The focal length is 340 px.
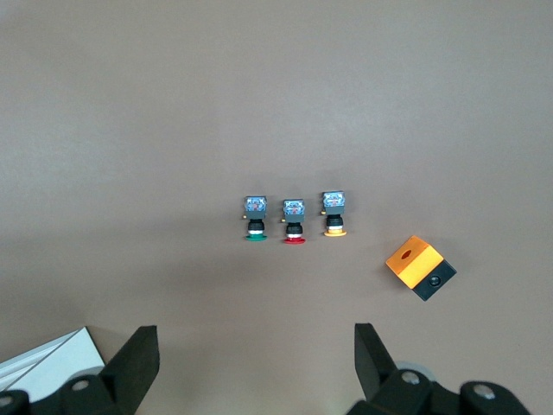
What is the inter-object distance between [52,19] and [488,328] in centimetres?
95.4

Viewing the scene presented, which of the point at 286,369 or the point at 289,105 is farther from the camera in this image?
the point at 286,369

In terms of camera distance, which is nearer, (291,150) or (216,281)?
(291,150)

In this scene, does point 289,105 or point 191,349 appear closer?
point 289,105

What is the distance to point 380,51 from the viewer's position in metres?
0.55

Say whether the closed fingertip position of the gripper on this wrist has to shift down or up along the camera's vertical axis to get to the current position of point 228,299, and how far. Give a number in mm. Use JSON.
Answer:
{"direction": "down", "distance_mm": 111}

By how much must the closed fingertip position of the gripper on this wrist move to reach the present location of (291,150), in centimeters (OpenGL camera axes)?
(3.4, 16.2, -42.0)

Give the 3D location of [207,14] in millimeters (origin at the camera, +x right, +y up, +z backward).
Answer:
(-118, 324, -553)

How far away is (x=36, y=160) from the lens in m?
0.60

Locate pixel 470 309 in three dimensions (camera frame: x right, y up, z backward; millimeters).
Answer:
(357, -188, -616)

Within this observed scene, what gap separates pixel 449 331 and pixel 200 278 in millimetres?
479

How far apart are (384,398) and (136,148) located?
0.60 meters

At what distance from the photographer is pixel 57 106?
23.09 inches

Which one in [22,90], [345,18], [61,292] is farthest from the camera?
[61,292]

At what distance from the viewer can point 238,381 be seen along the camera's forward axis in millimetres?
657

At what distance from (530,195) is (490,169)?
0.09 meters

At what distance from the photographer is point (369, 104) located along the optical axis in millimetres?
567

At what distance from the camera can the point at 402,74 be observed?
55.8 cm

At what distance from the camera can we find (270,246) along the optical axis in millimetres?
613

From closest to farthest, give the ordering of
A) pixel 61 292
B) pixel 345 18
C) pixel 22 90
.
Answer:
pixel 345 18 < pixel 22 90 < pixel 61 292

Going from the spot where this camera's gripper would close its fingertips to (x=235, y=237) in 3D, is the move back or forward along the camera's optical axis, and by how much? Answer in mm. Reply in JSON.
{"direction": "forward", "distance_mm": 449}

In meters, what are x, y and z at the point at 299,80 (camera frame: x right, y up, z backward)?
(0.035, 0.217, -0.565)

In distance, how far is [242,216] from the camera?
0.61 m

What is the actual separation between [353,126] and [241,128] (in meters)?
0.19

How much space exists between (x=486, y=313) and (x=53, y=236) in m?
0.82

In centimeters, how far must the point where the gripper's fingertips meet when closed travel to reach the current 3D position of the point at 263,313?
48.9

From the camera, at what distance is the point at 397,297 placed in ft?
2.03
